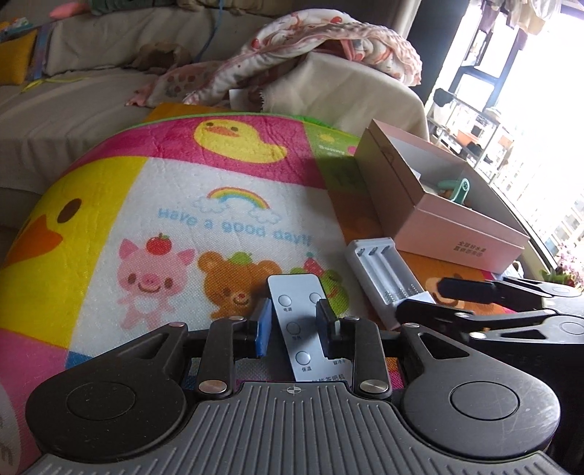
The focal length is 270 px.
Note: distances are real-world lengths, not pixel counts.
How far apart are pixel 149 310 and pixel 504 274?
405mm

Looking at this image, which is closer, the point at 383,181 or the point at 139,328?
the point at 139,328

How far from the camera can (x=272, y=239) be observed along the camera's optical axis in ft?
0.71

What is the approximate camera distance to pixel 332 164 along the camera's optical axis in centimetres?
35.0

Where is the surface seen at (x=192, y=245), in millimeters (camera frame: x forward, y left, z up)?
(185, 71, -3)

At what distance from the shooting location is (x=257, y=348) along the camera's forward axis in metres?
0.10

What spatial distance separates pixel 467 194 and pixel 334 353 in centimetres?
40.4

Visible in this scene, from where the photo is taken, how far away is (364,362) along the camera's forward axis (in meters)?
0.07

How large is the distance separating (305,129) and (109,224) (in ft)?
1.09

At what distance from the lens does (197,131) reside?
12.24 inches

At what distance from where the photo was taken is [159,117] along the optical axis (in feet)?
1.13

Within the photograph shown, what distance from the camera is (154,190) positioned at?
0.21 metres

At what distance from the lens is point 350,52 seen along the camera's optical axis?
42.3 cm

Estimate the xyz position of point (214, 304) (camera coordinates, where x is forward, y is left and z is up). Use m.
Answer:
(0.158, 0.047, -0.038)

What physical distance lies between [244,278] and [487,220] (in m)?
0.24

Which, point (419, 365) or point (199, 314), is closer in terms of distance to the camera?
point (419, 365)

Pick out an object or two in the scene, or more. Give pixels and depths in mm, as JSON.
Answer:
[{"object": "box", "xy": [431, 205], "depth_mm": 217}, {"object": "patterned blanket", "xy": [295, 35], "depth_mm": 431}, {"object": "flat white remote", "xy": [298, 318], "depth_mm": 161}, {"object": "beige sofa", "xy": [91, 91], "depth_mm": 521}, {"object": "cartoon play mat", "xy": [146, 205], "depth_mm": 196}, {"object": "white battery charger", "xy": [383, 281], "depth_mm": 205}]

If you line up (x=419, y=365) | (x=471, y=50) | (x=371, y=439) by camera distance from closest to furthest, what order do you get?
1. (x=371, y=439)
2. (x=419, y=365)
3. (x=471, y=50)
